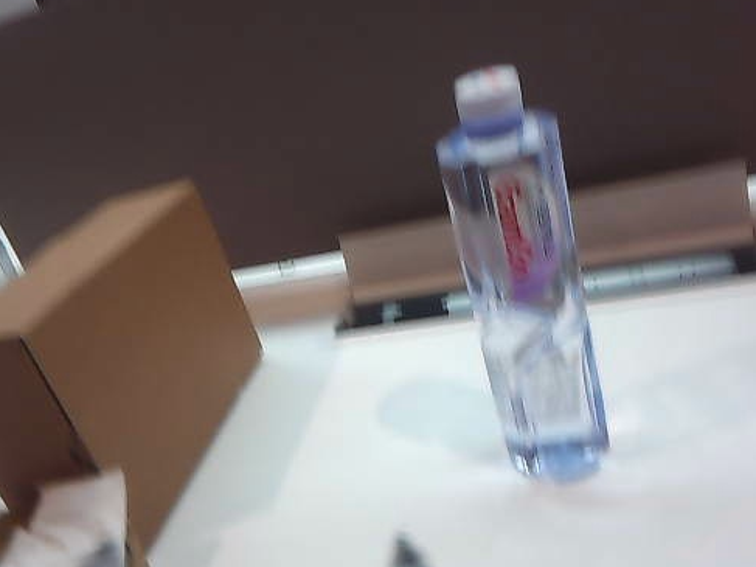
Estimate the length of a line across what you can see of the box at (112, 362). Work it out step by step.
Real size ≈ 19.7 cm
Opposite edges: (37, 256), (190, 474)
Apparent size = √((190 - 37)² + (474 - 256)²) = 266 px
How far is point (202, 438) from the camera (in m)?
0.55
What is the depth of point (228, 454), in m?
0.54
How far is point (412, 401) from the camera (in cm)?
53.4
